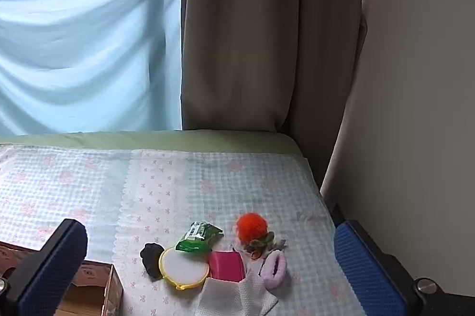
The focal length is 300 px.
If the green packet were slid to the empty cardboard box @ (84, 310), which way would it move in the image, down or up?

down

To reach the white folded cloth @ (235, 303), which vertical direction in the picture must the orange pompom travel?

down

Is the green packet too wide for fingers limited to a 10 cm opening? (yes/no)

no

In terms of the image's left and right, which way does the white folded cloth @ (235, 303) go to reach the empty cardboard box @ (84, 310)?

left

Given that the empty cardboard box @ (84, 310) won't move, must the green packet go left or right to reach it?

left

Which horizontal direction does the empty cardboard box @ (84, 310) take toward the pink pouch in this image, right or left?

right

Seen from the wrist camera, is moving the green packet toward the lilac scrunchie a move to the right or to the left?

right

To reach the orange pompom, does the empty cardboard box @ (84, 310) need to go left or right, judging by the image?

right

